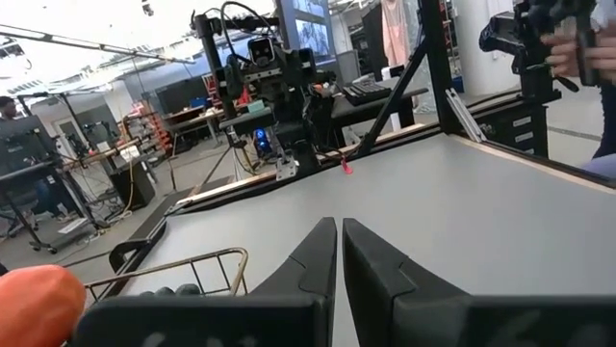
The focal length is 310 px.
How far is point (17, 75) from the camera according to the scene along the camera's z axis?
3799 mm

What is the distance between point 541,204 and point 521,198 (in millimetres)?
22

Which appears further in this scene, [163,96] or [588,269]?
[163,96]

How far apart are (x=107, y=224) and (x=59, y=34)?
269.7cm

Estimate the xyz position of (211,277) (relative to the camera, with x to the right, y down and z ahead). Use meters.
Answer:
(-0.123, 0.125, 0.385)

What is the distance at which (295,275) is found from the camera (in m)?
0.065

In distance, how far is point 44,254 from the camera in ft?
8.665

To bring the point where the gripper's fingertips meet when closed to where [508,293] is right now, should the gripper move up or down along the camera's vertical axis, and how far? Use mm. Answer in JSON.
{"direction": "down", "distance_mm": 77}

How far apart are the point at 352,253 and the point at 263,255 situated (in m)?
0.331

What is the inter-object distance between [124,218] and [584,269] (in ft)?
10.860

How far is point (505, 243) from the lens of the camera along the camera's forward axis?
0.303 meters

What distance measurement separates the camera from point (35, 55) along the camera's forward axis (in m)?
3.793

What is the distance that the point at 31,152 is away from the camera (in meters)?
3.158

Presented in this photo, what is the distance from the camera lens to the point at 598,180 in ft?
1.156

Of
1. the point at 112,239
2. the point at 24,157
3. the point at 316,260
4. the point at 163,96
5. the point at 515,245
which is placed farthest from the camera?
the point at 163,96

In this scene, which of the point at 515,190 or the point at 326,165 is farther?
the point at 326,165

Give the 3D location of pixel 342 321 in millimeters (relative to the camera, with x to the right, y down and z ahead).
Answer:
(28, 128, 275)

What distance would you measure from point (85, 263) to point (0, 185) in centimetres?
154.0

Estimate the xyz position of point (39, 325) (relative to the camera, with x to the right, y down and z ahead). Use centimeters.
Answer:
(-19.7, 10.8, 22.4)

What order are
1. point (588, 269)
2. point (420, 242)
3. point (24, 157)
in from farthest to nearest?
point (24, 157) > point (420, 242) > point (588, 269)

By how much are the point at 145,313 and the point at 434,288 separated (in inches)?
1.96

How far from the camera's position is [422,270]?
6.8 centimetres

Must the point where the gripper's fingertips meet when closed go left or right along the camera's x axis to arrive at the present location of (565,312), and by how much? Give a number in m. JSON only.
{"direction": "right", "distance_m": 0.019}

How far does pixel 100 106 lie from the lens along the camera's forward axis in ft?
12.677

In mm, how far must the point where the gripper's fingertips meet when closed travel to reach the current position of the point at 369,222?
298

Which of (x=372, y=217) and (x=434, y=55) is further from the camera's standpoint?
(x=434, y=55)

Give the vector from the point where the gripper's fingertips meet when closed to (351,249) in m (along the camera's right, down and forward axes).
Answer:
(0.001, 0.001, -0.024)
